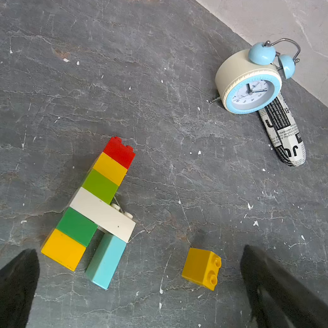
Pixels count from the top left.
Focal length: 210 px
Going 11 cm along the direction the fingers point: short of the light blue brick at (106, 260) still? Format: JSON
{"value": false}
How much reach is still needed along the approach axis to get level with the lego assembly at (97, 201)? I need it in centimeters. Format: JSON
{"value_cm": 9.3}
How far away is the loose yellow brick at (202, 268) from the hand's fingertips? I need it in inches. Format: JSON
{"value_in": 6.4}
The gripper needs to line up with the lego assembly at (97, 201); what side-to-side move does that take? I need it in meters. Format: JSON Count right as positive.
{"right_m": -0.041}
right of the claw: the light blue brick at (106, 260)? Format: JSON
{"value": false}
